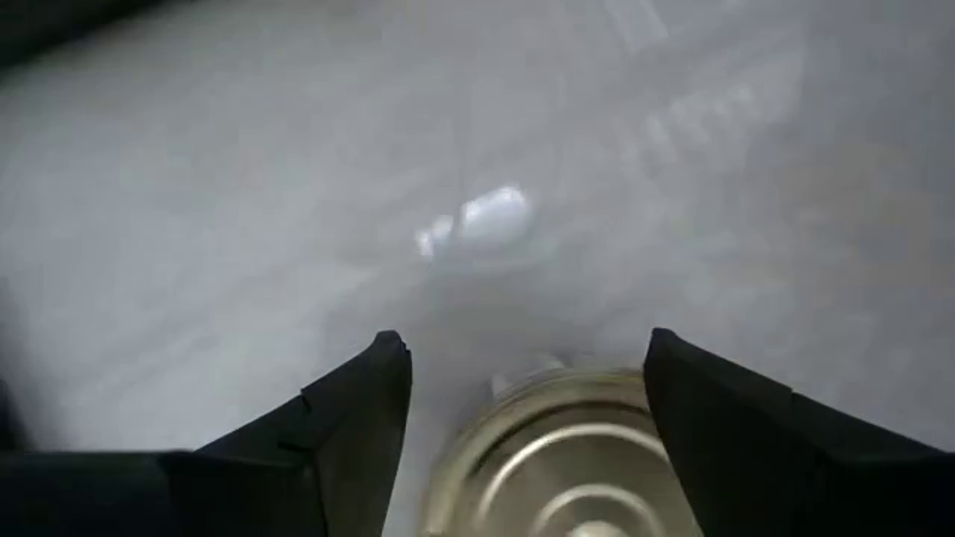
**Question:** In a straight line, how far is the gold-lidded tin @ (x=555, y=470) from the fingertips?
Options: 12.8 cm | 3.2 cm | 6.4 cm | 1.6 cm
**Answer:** 3.2 cm

